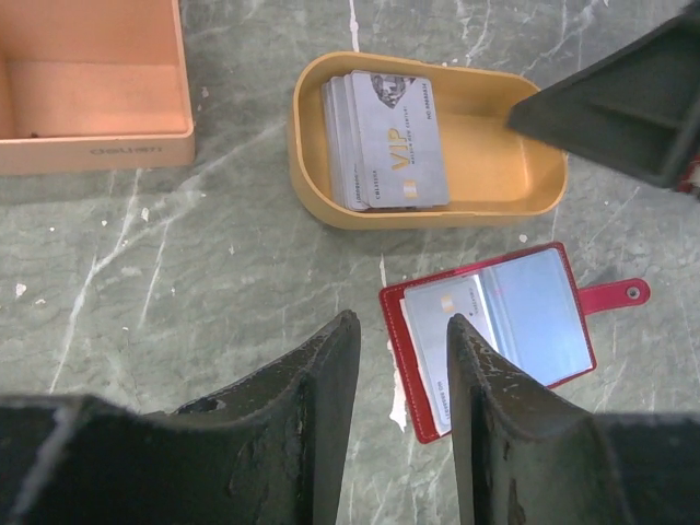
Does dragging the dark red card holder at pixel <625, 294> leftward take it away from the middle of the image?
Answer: no
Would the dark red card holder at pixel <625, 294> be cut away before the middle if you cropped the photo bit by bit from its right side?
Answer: yes
